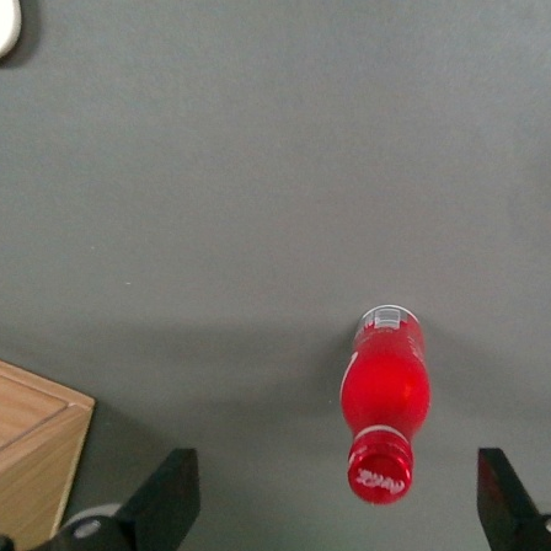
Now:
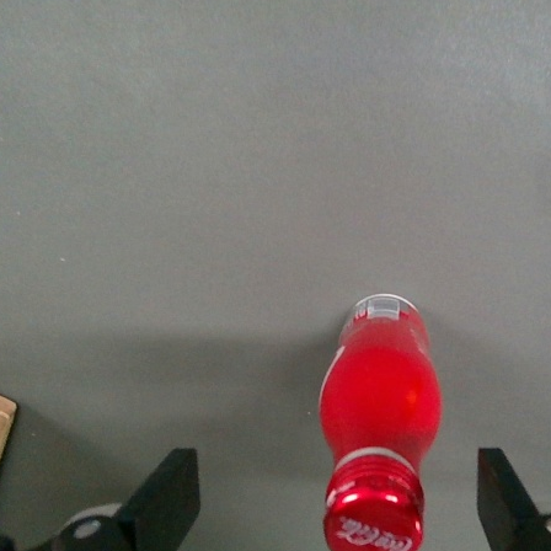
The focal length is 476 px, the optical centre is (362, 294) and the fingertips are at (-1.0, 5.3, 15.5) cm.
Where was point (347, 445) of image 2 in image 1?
[361, 424]
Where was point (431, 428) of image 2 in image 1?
[421, 412]
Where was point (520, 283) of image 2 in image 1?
[500, 293]
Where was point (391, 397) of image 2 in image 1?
[392, 390]
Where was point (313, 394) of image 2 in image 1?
[334, 387]
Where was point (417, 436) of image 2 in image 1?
[410, 418]
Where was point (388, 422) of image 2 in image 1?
[389, 408]
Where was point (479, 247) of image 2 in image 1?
[464, 264]
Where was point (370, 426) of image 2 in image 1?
[377, 410]
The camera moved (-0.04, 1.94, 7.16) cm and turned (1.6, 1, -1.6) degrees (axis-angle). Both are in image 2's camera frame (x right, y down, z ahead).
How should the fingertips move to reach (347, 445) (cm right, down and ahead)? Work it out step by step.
In image 1: (361, 424)
Lens distortion: small
Corrected for the turn = (361, 424) rotated by (-1.6, -1, 1.6) degrees = (349, 438)
Parallax in y = 438 - 445 = -7 px, too small to triangulate
Depth ≈ 15.7 cm
Right of the camera = (x - centre x) × depth / focal length = (347 - 362) × 15.7 / 476 = -0.5 cm
Down from the camera = (y - centre y) × depth / focal length = (445 - 294) × 15.7 / 476 = 5.0 cm
From the fingertips = (right, down, depth) - fingertips = (-0.5, 5.0, 15.7) - (-1.0, 5.3, 15.5) = (0.5, -0.3, 0.2) cm
Between the fingers? yes
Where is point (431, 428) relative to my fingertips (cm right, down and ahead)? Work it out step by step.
In image 1: (421, 412)
Lens distortion: small
Corrected for the turn = (421, 412) rotated by (-1.6, -1, 1.6) degrees = (409, 427)
Parallax in x = 409 - 431 = -22 px
Pixels from centre = 409 - 362 = 47 px
Depth = (focal length × move right - pixels from centre × move ahead) / parallax = (476 × (-0.04) - 47 × 7.16) / (-22) = (-19.04 - 336.52) / (-22) = -355.56 / (-22) = 16.2 cm
Right of the camera = (x - centre x) × depth / focal length = (431 - 362) × 16.2 / 476 = 2.3 cm
Down from the camera = (y - centre y) × depth / focal length = (428 - 294) × 16.2 / 476 = 4.6 cm
From the fingertips = (right, down, depth) - fingertips = (2.3, 4.6, 16.2) - (-1.0, 5.3, 15.5) = (3.3, -0.7, 0.7) cm
Between the fingers? maybe
